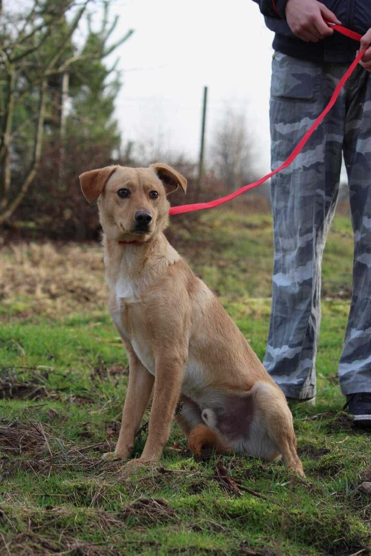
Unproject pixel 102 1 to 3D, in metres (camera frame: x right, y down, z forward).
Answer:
(-1.44, -4.78, 9.49)

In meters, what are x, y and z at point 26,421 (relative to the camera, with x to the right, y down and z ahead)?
(-0.96, 0.86, 3.31)

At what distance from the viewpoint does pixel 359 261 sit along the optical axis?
12.4 ft

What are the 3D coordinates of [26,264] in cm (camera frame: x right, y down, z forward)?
(-268, -23, 927)

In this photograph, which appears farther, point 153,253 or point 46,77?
point 46,77

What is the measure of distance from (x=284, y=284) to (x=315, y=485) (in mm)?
1599

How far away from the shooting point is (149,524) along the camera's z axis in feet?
6.77

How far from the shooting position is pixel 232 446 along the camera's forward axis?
10.3 ft

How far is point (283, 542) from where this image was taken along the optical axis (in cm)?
202

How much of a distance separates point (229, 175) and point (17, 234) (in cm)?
852

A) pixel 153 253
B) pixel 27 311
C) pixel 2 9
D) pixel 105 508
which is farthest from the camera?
pixel 2 9

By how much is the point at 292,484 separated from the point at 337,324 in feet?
14.7

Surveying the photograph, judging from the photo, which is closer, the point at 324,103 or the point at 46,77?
the point at 324,103

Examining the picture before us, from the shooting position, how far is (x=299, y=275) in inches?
150

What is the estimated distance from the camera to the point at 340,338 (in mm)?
5859

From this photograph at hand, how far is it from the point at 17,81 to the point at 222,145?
11.0m

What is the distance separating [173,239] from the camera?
12336 millimetres

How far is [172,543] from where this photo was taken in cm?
191

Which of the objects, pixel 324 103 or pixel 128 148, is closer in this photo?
pixel 324 103

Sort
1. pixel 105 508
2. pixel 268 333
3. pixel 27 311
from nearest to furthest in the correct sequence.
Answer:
1. pixel 105 508
2. pixel 268 333
3. pixel 27 311

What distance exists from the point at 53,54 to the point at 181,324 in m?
10.7

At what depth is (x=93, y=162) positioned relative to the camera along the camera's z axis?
39.9 feet

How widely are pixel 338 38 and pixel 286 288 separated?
1.68 m
